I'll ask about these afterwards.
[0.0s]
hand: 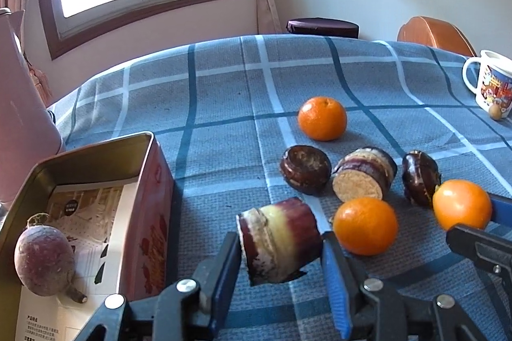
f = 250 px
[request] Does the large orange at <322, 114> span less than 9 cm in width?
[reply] Yes
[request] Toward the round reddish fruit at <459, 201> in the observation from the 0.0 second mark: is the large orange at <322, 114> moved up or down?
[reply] down
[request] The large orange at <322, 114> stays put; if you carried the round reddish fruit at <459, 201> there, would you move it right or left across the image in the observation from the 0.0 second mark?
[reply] left
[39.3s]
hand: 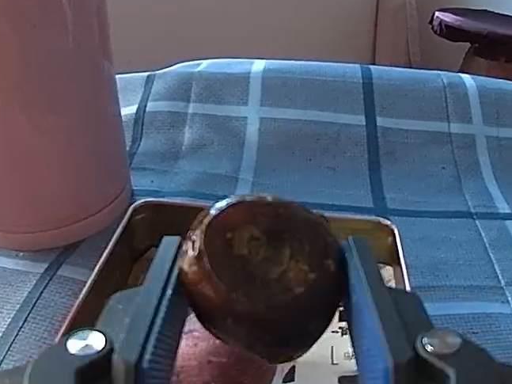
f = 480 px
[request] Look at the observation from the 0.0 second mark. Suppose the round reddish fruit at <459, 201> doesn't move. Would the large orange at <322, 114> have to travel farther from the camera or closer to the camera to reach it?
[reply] closer
